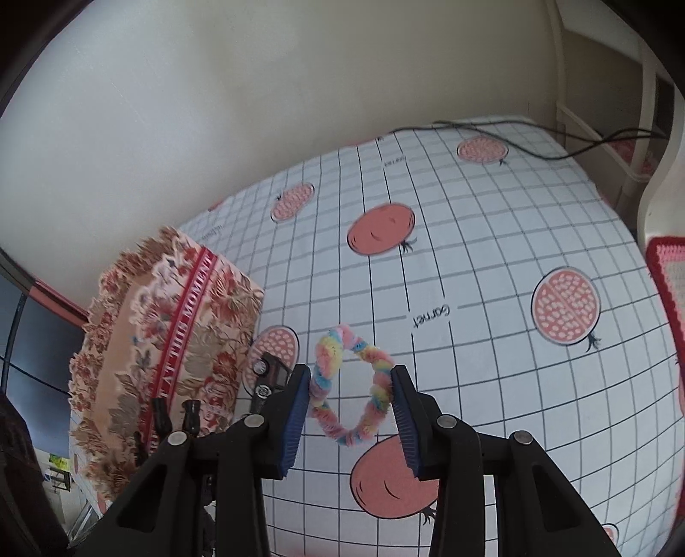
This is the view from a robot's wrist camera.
depth of the point at (323,513): 0.15 m
the point at (397,165) to the point at (444,306) depth separation: 0.10 m
direct distance the point at (426,280)–the point at (318,171): 0.24 m
estimated depth of the point at (343,293): 0.23 m
camera-nearest of the point at (133,208) and the point at (426,280): the point at (426,280)
the point at (318,171) observed depth: 0.35 m
